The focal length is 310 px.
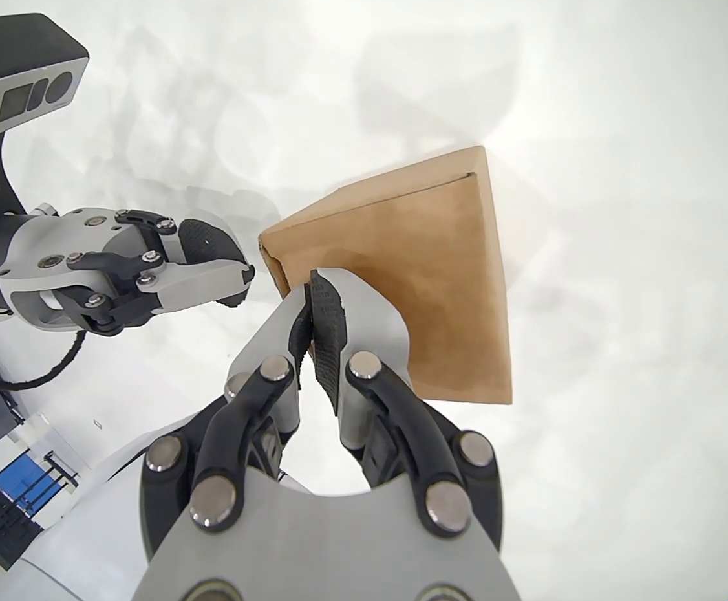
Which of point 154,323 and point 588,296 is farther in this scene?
point 154,323

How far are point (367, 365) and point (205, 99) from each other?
0.666 feet

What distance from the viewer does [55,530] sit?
32.4cm

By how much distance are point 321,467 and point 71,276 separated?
0.309m

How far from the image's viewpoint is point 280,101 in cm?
16.8

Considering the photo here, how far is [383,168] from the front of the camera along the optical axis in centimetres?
17.0

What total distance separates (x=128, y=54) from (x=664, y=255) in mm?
333

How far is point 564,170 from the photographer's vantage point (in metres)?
0.145

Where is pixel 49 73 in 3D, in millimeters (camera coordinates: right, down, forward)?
(-141, -103, 114)

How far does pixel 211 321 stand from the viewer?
0.939 ft

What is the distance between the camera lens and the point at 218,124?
18.6cm

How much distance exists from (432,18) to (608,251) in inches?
5.39

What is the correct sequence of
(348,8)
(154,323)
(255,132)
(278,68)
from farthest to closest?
(154,323)
(255,132)
(278,68)
(348,8)

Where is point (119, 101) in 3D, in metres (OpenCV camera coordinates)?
(-0.177, -0.144, 0.197)

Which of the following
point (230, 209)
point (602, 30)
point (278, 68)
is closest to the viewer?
point (602, 30)

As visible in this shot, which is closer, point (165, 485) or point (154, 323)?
point (165, 485)

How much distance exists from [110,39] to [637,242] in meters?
0.335

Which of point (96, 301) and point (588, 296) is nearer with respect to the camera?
point (96, 301)

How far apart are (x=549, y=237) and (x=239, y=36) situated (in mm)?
198

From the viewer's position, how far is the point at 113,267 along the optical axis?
13.9 cm

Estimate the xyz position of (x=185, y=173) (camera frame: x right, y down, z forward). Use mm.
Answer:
(-133, -93, 212)

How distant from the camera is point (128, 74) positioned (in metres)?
0.185

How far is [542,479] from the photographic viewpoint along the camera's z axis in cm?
24.7
